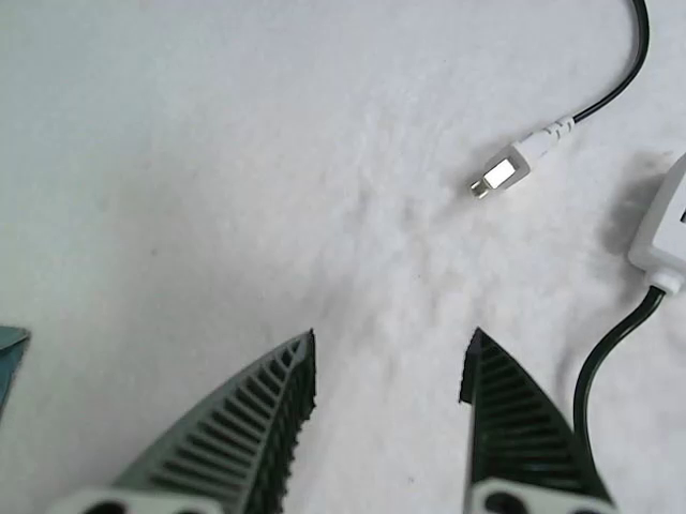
Input: Can you measure the surface at 270,60 to the white outlet socket at 665,214?
A: 0.08 m B: 0.16 m
Output: B
Input: what depth is the surface at 250,109 at
A: 0.20 m B: 0.35 m C: 0.12 m D: 0.59 m
Output: A
Input: Distance of the surface at 16,114 relative to the small white plug at 500,171?
A: 0.43 m B: 0.20 m
Output: B
Input: Estimate depth: the small white plug at 500,171.
A: 0.36 m B: 0.17 m
Output: B
Input: Where along the depth axis is the surface at 270,60, counting from the camera?
A: 0.21 m B: 0.30 m
Output: A
Input: depth from camera for the white outlet socket at 665,214
A: 0.16 m B: 0.33 m
Output: A
